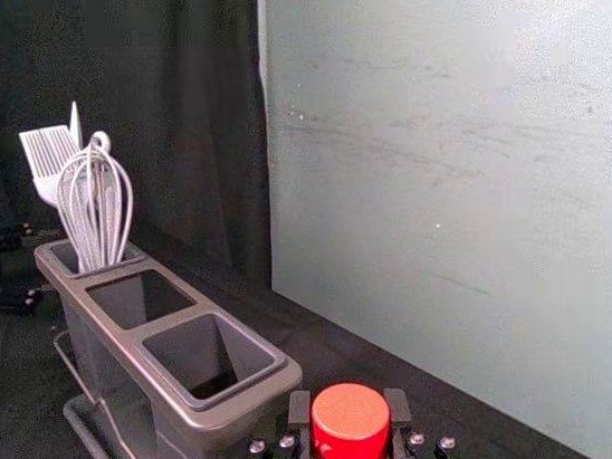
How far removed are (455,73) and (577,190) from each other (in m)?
0.242

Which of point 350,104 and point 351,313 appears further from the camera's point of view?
point 351,313

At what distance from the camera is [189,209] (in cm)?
97.8

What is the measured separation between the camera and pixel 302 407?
14.9 cm

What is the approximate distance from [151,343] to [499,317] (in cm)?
62.2

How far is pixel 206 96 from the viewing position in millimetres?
892

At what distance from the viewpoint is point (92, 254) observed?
30.6 centimetres

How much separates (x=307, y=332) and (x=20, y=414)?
0.287 metres

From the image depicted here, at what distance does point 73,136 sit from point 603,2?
0.586 m

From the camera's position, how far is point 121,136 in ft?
2.815

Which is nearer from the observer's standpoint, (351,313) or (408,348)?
(408,348)

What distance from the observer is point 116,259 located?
0.996ft

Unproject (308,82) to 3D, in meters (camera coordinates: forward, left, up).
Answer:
(0.852, -0.006, 0.282)

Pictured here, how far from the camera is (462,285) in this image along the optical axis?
2.404 ft

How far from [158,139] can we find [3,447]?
2.134 feet

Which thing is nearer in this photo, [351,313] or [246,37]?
[246,37]

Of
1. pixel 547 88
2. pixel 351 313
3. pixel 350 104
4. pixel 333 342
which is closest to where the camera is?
pixel 333 342

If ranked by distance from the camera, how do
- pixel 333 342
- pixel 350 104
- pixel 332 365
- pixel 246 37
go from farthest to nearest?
1. pixel 246 37
2. pixel 350 104
3. pixel 333 342
4. pixel 332 365

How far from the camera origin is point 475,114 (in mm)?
648

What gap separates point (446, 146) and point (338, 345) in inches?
14.87

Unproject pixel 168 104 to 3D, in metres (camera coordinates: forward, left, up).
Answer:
(0.874, 0.269, 0.245)

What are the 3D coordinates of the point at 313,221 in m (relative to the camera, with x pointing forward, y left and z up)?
(0.941, -0.016, 0.016)

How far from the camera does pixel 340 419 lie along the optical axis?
138mm
